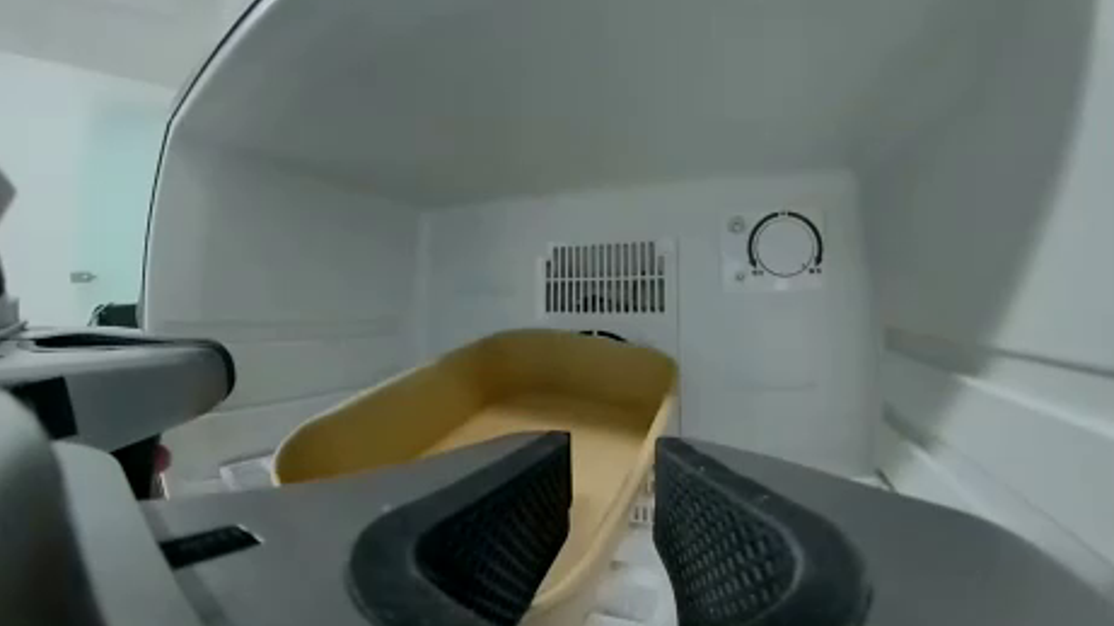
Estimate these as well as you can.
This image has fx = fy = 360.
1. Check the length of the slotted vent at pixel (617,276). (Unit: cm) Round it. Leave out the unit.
9
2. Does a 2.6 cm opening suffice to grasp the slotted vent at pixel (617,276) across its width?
no
